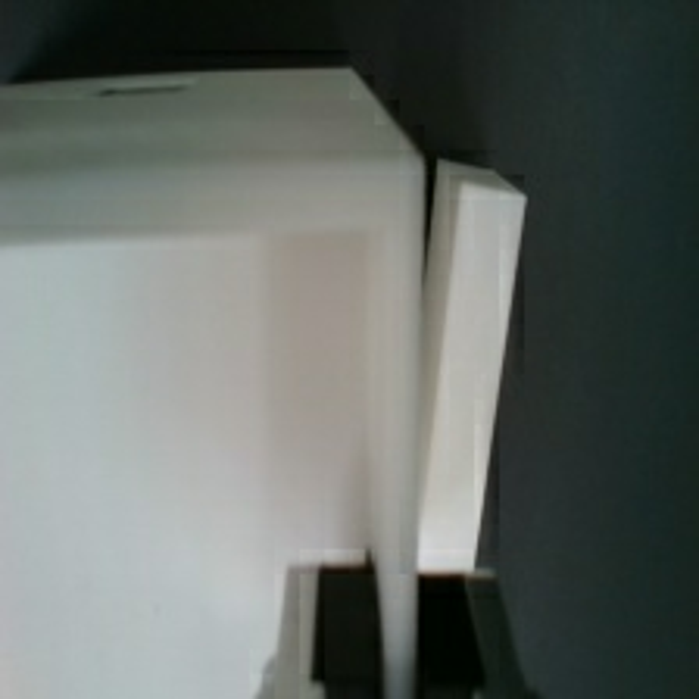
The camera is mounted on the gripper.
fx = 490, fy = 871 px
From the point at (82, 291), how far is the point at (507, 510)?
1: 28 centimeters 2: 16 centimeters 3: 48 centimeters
2

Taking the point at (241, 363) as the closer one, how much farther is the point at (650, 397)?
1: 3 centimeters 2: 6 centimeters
2

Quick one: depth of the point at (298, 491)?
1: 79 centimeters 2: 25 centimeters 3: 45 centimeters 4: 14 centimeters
4

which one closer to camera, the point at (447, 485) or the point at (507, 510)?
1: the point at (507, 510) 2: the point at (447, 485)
2

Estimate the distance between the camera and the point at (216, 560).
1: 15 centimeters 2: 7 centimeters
1

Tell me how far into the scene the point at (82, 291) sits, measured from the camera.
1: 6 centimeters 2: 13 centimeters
2

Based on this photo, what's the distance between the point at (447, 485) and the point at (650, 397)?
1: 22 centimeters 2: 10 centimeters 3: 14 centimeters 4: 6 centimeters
2

